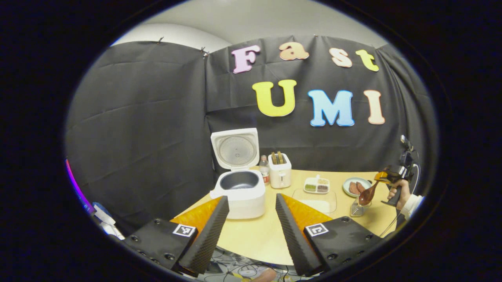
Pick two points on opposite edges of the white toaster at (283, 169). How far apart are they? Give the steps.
Real size ~ 13.8 cm
Edge pixels: (269, 171), (291, 168)
Size in the image = sqrt((291 - 269)**2 + (171 - 168)**2) = 22 px
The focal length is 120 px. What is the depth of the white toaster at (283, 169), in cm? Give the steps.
Depth = focal length * real size / size in the image = 120 * 13.8 / 22 = 75.3 cm
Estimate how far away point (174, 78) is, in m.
0.837
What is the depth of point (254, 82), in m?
0.987
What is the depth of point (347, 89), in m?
0.673
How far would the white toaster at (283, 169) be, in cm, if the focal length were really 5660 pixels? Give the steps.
Depth = focal length * real size / size in the image = 5660 * 13.8 / 22 = 3550.4 cm
